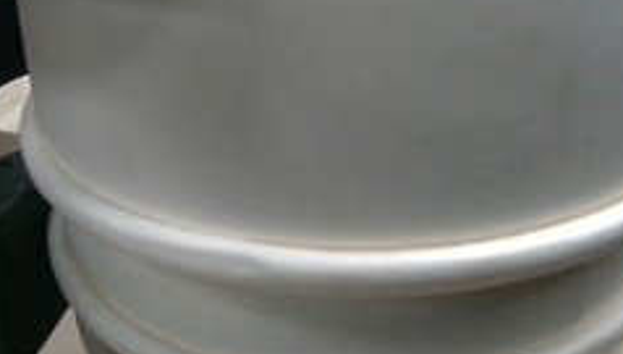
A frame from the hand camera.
As far as I can tell, pixel (85,163) is 57 mm from the camera.
Straight-line distance, pixel (37,305) to pixel (558,179): 66 mm.
Measured from the camera, the farther of pixel (37,305) and pixel (469,321) is pixel (37,305).
Pixel (558,179) is at a depth of 52 mm.
The depth of pixel (427,27) is 44 mm.
The range from the camera to pixel (448,111) is 47 mm.
Pixel (234,184) appears at a camera distance of 51 mm.
